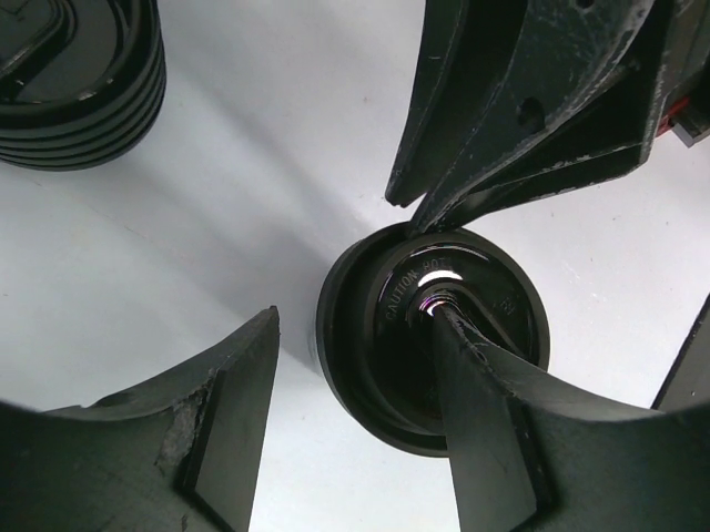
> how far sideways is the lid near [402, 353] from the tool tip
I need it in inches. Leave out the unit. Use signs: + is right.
0.6
